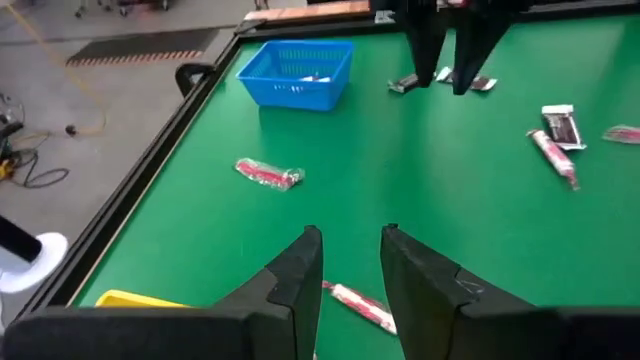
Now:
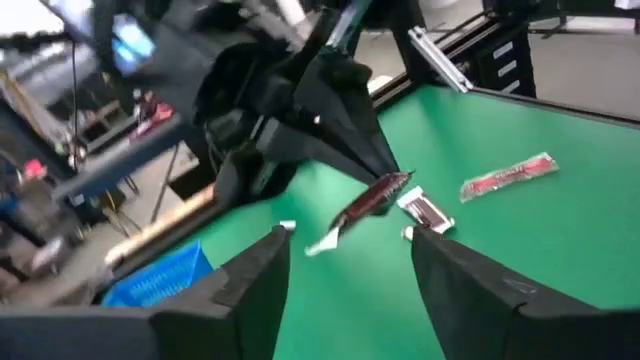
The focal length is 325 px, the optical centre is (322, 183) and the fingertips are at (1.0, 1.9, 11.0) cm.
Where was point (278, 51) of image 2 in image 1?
out of view
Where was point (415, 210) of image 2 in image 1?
[554, 121]
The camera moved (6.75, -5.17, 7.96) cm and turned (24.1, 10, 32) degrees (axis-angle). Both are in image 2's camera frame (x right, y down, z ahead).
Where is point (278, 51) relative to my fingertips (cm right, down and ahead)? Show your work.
In image 1: out of view, so can't triangulate
Estimated depth ≈ 18.0 cm
Right of the camera = (x − centre x) × depth ÷ focal length = (278 − 322) × 18.0 ÷ 325 = -2.4 cm
Down from the camera = (y − centre y) × depth ÷ focal length = (51 − 183) × 18.0 ÷ 325 = -7.3 cm
From the fingertips = (right, down, depth) − fingertips = (-2.4, -7.3, 18.0) − (1.0, 1.9, 11.0) = (-3.4, -9.2, 7.0) cm
Is that point where the fingertips would close? no
